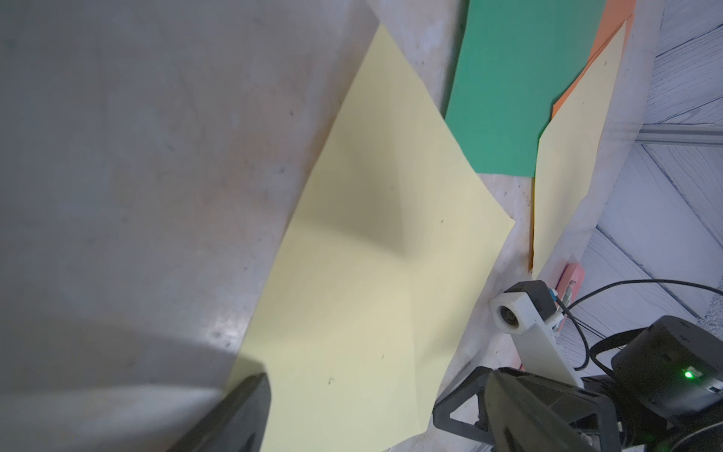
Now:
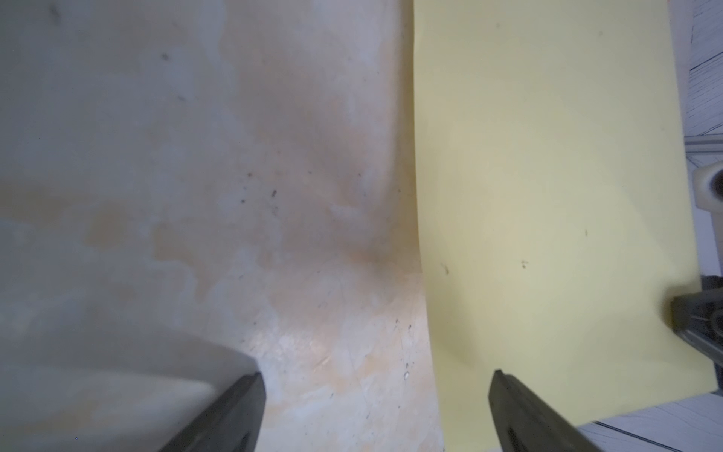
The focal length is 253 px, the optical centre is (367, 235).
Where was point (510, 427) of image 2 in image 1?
on the gripper
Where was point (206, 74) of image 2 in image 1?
out of view
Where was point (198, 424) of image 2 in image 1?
on the gripper
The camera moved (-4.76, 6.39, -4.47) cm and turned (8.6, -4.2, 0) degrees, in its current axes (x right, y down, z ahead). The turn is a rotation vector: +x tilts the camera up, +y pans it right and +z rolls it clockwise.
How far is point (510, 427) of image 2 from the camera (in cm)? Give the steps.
In image 1: it moves with the camera, so can't triangulate
Estimated depth: about 8.0 cm
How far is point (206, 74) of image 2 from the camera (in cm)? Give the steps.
In image 1: out of view, so can't triangulate
Estimated depth: about 6.7 cm
